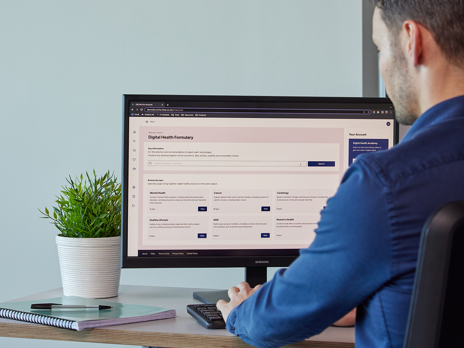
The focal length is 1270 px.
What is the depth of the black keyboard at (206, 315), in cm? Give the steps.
Opposite edges: (186, 305), (225, 327)
Physical span across the line of sight ~ 8.1 cm
Span in pixels = sqrt((225 - 186)**2 + (327 - 305)**2) = 45 px
Depth = focal length * physical span / span in pixels = 1270 * 8.1 / 45 = 228.6 cm
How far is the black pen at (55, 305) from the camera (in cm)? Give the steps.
Opposite edges: (30, 306), (111, 306)
Physical span across the line of sight ~ 14.9 cm
Span in pixels = 111 - 30 = 81 px
Depth = focal length * physical span / span in pixels = 1270 * 14.9 / 81 = 233.6 cm
